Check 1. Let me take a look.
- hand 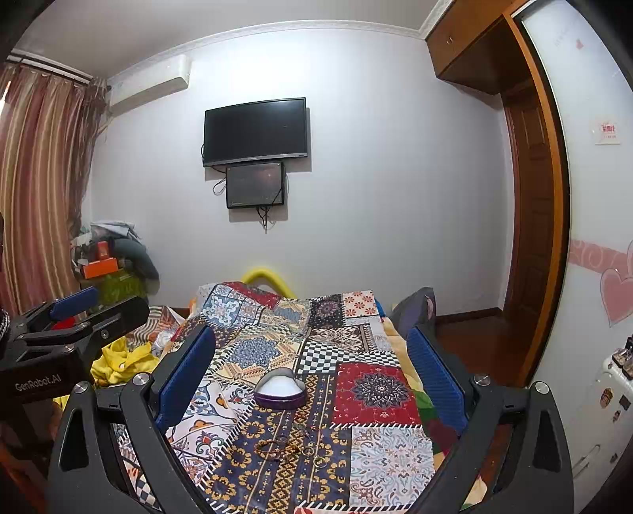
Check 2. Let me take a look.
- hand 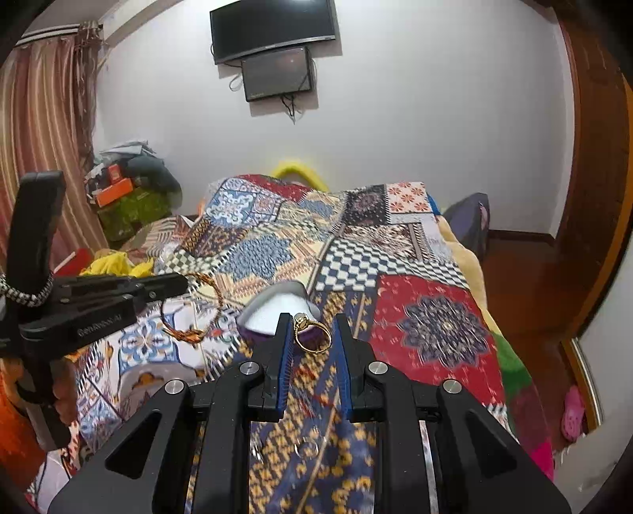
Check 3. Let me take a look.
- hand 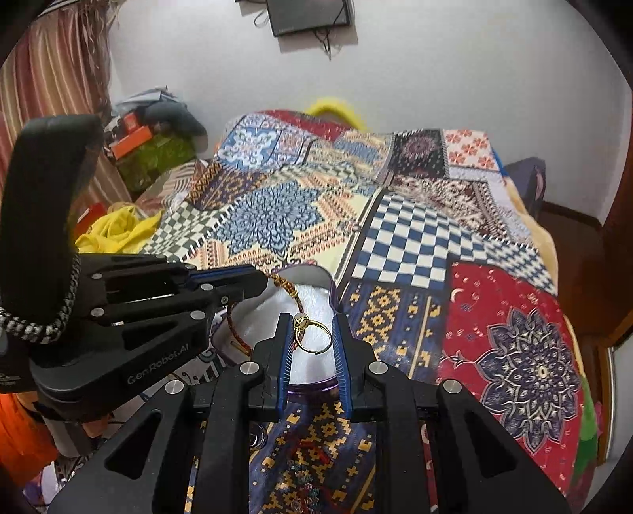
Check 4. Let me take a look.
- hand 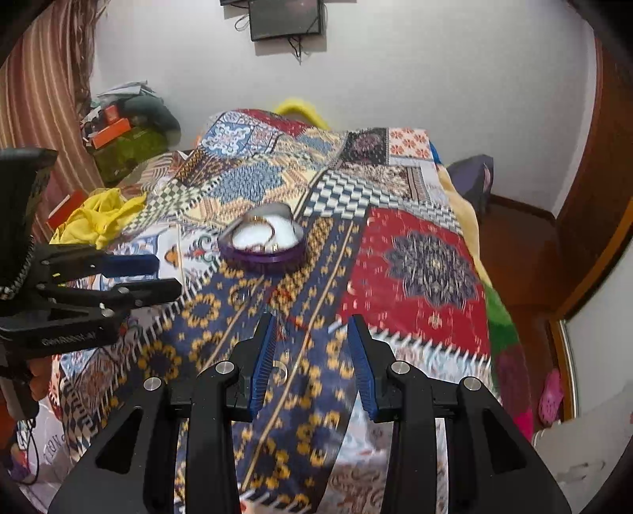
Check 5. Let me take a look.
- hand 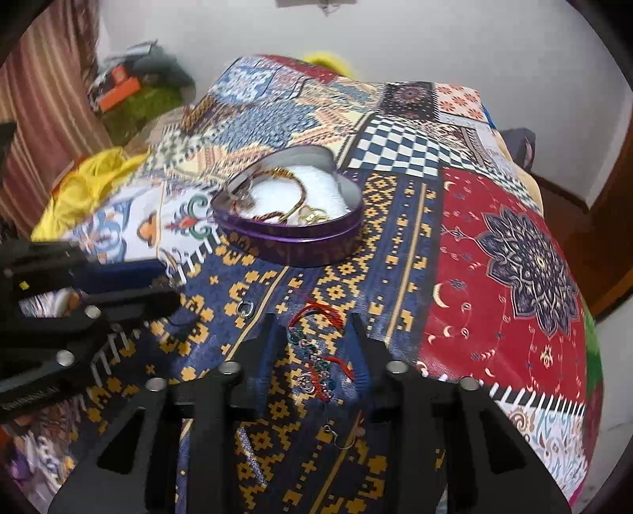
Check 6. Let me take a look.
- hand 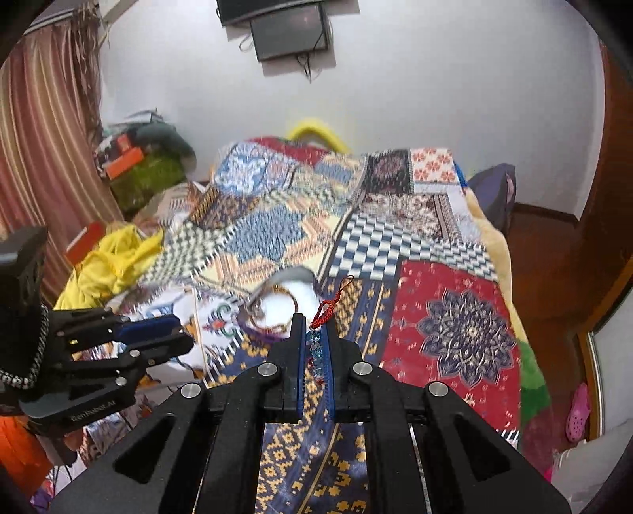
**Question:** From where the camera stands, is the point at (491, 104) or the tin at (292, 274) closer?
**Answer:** the tin at (292, 274)

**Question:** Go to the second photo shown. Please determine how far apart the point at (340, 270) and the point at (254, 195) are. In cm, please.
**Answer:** around 44 cm

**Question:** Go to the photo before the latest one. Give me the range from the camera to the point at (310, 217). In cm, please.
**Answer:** around 15 cm

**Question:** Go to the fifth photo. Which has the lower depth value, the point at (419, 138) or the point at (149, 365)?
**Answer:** the point at (149, 365)

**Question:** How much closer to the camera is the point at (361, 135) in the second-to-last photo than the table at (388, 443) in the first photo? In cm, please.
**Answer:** 4 cm

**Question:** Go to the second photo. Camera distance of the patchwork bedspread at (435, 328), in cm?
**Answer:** around 25 cm

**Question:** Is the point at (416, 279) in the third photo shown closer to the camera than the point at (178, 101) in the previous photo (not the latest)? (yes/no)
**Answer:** yes

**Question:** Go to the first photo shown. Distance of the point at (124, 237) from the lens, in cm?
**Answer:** around 149 cm

